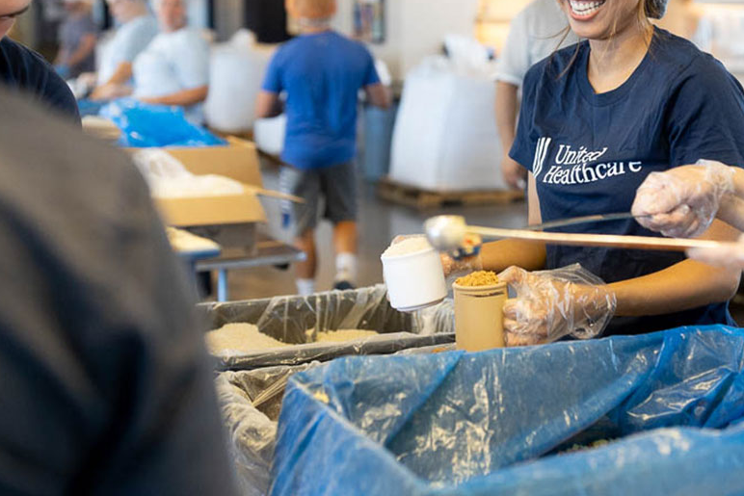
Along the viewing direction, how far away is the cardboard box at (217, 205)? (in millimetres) Around 4375 millimetres.
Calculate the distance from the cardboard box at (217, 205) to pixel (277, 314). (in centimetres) Looks like 156.5 centimetres.
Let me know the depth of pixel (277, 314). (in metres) Roughly 2.865 metres.
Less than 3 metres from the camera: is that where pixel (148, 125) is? Nope
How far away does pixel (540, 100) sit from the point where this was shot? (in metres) Roughly 2.813 metres from the viewpoint.
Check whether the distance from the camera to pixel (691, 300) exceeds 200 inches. Nope
